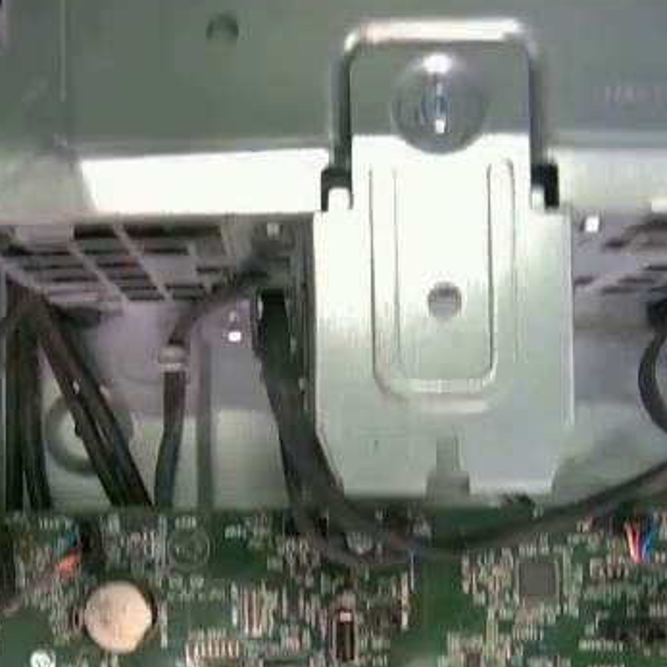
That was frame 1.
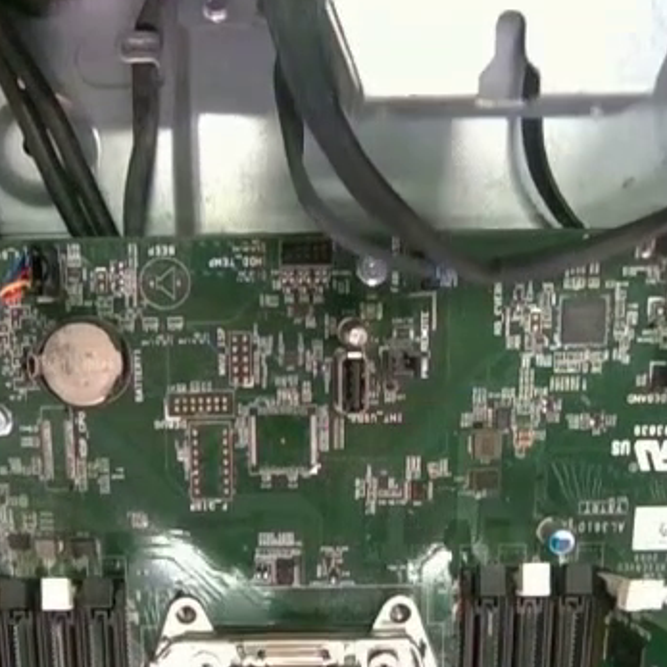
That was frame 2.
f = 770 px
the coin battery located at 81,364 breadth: 0.8 inches
